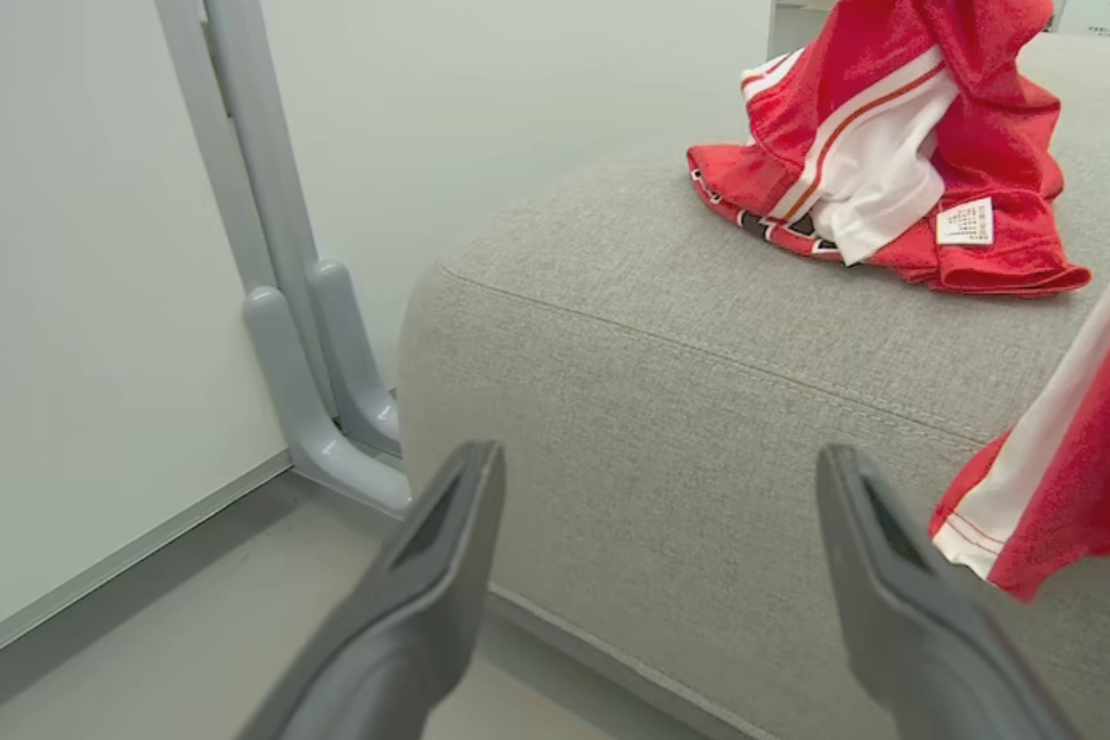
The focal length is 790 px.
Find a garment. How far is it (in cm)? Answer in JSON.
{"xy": [895, 174], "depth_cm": 37.2}
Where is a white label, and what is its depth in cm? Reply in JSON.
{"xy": [959, 222], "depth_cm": 37.2}
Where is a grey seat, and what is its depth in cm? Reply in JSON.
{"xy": [661, 353], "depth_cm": 39.8}
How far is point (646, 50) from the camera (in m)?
1.03
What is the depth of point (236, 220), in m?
0.63
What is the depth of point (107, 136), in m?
0.53
